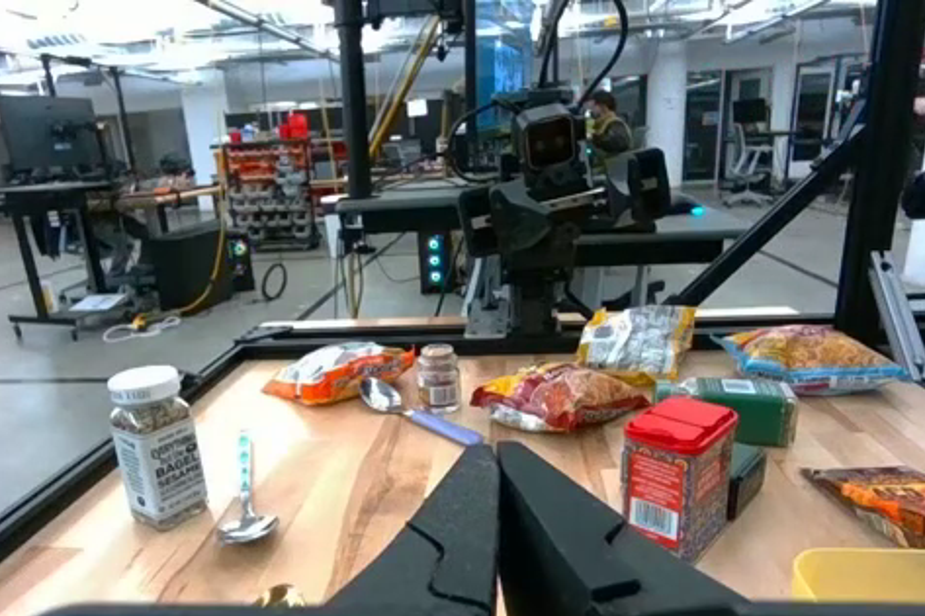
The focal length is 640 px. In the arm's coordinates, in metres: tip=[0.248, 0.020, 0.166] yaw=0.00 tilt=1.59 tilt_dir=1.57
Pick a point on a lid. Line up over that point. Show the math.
Lid: pixel (143, 384)
Where the gripper would land: below the picture
Error right in the picture ≈ -0.213 m
Error up in the picture ≈ 0.299 m
Picture right, in the arm's axes = (cos(yaw), sin(yaw)) = (cos(0.00), sin(0.00)) = (1.000, 0.000)
Picture up, in the arm's axes = (-sin(yaw), cos(yaw)) = (0.000, 1.000)
Move = error right × picture right + error up × picture up = -0.213 × (1.000, 0.000) + 0.299 × (0.000, 1.000) = (-0.213, 0.299) m
New position = tip + move = (0.248, 0.020) + (-0.213, 0.299) = (0.035, 0.319) m
Length of the move = √((-0.213)² + 0.299²) = 0.367 m
Already lined up (within 0.02 m)? 0.367 ≥ 0.02, so no
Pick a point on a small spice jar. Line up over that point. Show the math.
Small spice jar: pixel (151, 421)
Where the gripper would land: below the picture
Error right in the picture ≈ -0.211 m
Error up in the picture ≈ 0.293 m
Picture right, in the arm's axes = (cos(yaw), sin(yaw)) = (cos(0.00), sin(0.00)) = (1.000, 0.000)
Picture up, in the arm's axes = (-sin(yaw), cos(yaw)) = (0.000, 1.000)
Move = error right × picture right + error up × picture up = -0.211 × (1.000, 0.000) + 0.293 × (0.000, 1.000) = (-0.211, 0.293) m
New position = tip + move = (0.248, 0.020) + (-0.211, 0.293) = (0.037, 0.313) m
Length of the move = √((-0.211)² + 0.293²) = 0.361 m
Already lined up (within 0.02 m)? 0.361 ≥ 0.02, so no
